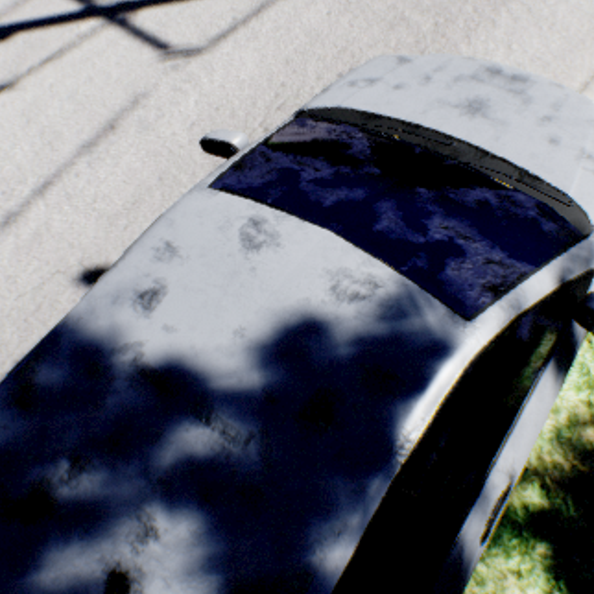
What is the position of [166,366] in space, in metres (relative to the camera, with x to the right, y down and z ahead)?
(-0.44, 0.22, 2.05)

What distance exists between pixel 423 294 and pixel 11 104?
4457 mm

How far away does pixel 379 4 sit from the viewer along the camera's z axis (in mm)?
5106

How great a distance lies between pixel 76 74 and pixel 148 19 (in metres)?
0.89

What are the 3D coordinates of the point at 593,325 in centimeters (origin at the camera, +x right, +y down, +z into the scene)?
(119, 10, 240)

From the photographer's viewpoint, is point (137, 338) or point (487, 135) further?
point (487, 135)

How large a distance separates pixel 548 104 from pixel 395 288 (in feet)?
5.93

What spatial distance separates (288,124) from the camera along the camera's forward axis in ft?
10.3

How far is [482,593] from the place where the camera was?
3.07 metres

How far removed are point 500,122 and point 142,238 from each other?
197 centimetres

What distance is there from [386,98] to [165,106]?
2320 millimetres

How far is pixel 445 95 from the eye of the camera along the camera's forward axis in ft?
10.6

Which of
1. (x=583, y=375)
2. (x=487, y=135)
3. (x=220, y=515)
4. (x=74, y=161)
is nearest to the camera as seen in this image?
(x=220, y=515)

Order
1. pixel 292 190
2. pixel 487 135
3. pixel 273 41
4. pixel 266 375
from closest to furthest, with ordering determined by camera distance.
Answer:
pixel 266 375 < pixel 292 190 < pixel 487 135 < pixel 273 41

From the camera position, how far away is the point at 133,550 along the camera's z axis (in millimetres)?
1808

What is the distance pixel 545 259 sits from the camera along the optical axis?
240cm

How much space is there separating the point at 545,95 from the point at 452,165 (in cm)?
88

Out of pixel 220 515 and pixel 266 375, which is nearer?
pixel 220 515

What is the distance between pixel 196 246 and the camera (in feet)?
7.55

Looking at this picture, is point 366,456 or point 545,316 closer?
point 366,456

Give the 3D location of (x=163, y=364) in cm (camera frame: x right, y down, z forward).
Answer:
(-45, 21, 206)

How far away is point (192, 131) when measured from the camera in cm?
466

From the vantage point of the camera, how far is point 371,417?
6.22 ft
